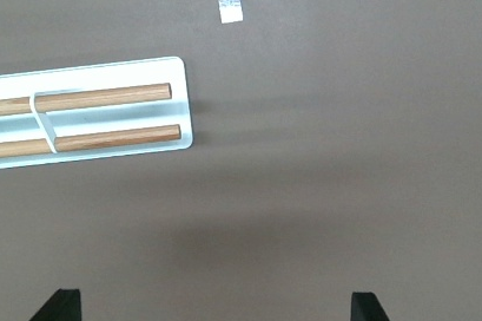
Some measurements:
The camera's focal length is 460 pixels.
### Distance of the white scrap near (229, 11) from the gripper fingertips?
16.0 inches

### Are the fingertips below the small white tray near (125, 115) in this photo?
yes

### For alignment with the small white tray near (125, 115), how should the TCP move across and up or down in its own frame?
5.1 inches to the left, 1.8 inches up

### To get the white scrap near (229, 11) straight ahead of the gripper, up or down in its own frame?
up

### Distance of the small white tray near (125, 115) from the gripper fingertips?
15.5 inches

